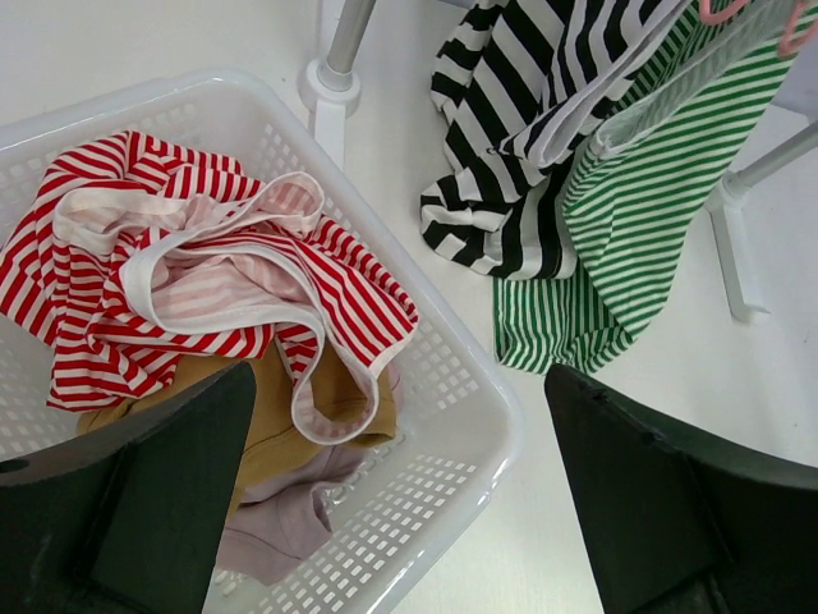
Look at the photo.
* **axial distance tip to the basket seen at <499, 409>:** 0.087 meters
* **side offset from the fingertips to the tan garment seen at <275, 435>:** left 0.075 meters
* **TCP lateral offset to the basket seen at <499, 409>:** right 0.061 meters
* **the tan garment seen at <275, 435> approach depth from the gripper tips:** 0.047 meters
